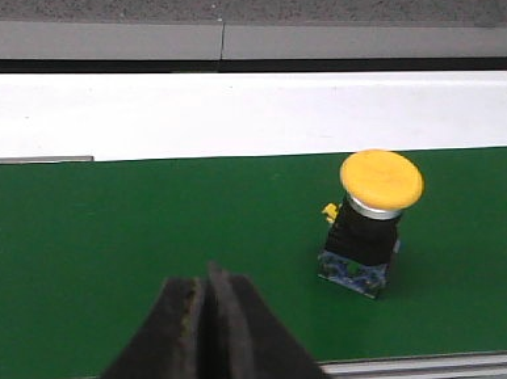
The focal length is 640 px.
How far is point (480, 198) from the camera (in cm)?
40.3
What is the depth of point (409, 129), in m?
0.554
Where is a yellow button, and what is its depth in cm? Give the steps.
Position in the image: (380, 177)
Endpoints: (342, 180), (422, 180)
Span in pixels = 422 - 342 = 80 px
True span: about 3.7 cm
Depth = focal length * true span / span in pixels = 640 * 3.7 / 80 = 29.6 cm
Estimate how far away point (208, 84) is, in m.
0.586
